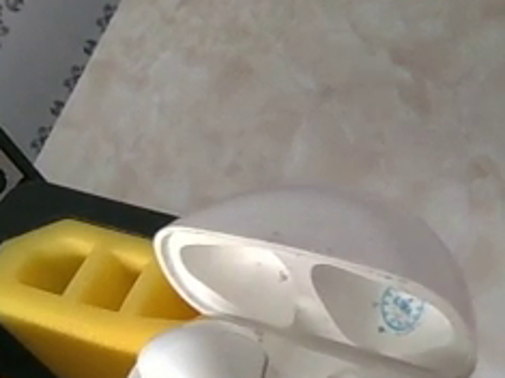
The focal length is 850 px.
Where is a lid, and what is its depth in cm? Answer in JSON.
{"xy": [327, 269], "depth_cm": 10.3}
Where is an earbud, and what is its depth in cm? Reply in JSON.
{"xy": [203, 368], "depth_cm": 10.7}
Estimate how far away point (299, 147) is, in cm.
51.0
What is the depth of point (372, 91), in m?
0.493
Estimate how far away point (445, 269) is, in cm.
10.2
